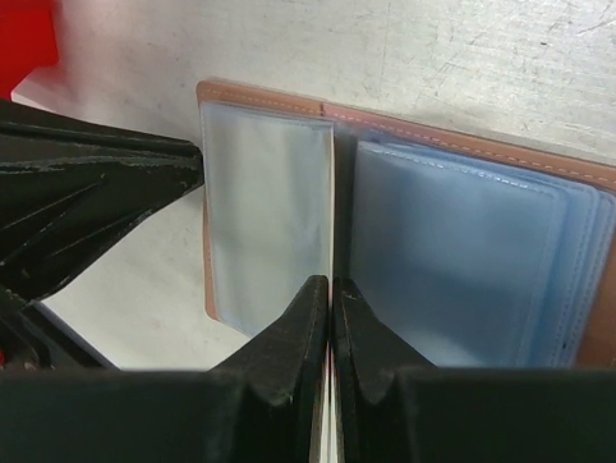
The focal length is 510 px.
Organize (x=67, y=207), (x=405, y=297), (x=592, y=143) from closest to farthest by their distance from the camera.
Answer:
(x=592, y=143) → (x=405, y=297) → (x=67, y=207)

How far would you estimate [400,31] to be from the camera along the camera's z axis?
0.438 ft

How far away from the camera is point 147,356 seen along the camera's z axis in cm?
30.7

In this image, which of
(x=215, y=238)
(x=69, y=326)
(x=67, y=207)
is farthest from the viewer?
(x=69, y=326)

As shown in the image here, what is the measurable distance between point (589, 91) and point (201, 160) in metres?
0.138

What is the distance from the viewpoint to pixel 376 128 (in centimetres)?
14.8

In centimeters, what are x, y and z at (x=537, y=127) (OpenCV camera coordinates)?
(5.6, -2.5, 11.9)

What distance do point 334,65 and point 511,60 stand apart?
5.4cm

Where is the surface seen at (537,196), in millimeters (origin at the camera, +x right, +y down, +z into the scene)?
(55, -8, 118)

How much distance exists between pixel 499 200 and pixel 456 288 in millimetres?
30

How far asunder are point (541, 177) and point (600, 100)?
0.070ft

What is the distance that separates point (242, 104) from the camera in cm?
18.1

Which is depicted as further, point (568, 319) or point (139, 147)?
point (139, 147)

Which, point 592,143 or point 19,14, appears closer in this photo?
point 592,143

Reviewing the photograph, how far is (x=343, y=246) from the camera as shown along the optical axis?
0.165 m

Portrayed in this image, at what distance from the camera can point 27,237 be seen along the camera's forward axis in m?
0.176

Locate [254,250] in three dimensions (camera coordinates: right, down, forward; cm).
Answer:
(-2.0, 0.7, 19.2)

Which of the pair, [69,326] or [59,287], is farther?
[69,326]

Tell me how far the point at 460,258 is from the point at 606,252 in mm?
37

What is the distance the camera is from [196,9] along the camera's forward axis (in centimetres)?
18.2

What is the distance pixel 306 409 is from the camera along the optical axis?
7.7 cm

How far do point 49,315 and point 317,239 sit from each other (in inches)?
12.58

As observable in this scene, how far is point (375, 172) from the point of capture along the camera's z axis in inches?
5.82
